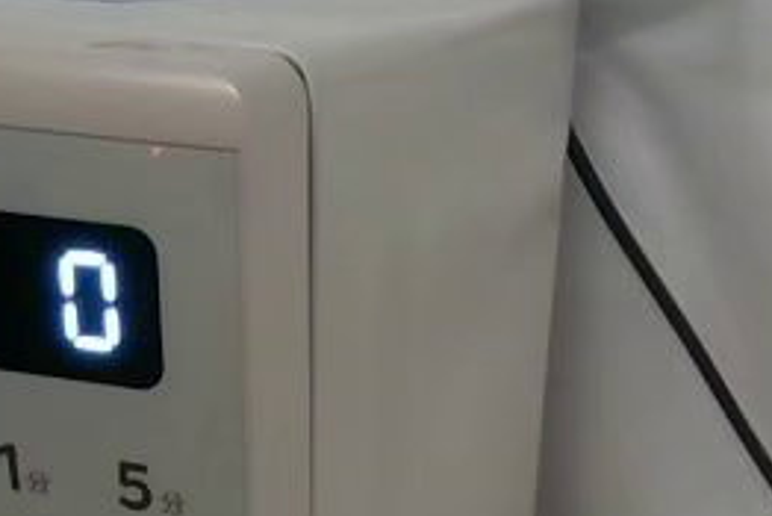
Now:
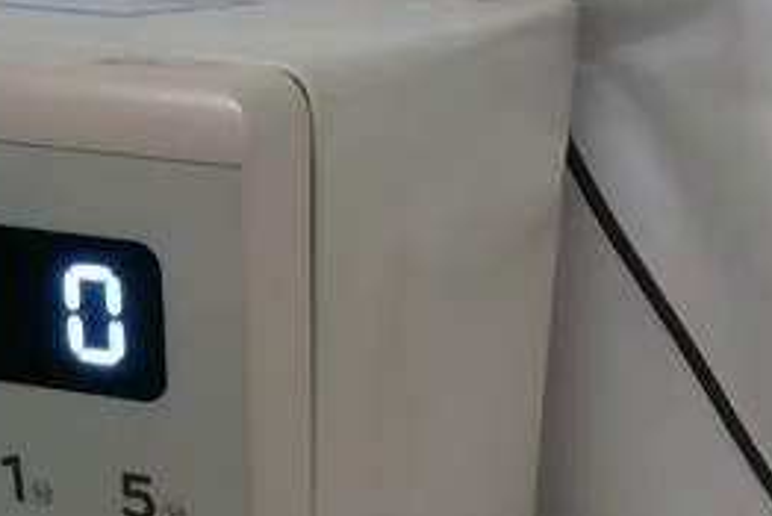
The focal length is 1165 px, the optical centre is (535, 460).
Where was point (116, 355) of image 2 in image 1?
[111, 342]
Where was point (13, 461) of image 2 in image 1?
[8, 450]
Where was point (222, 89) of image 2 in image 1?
[219, 73]
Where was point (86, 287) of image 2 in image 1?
[81, 273]
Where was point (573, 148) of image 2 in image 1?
[574, 139]
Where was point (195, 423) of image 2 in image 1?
[193, 410]
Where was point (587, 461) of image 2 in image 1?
[588, 454]
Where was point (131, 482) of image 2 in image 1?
[128, 470]
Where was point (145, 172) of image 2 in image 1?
[141, 157]
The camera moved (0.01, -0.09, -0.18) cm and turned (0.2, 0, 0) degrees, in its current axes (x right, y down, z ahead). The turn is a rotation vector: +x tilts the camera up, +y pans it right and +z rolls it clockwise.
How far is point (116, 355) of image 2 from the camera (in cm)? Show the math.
In image 1: (111, 342)
Lens distortion: small
Without the rotation = (111, 342) rotated by (-0.2, 0, 0) degrees = (111, 346)
Parallax in y = 346 - 355 = -9 px, too small to triangulate
Depth by eye ≈ 16.7 cm
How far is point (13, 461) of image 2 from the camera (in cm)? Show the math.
In image 1: (8, 450)
Lens distortion: small
Without the rotation = (8, 450) rotated by (-0.2, 0, 0) degrees = (8, 454)
Parallax in y = 454 - 461 = -7 px, too small to triangulate
Depth by eye ≈ 17.8 cm
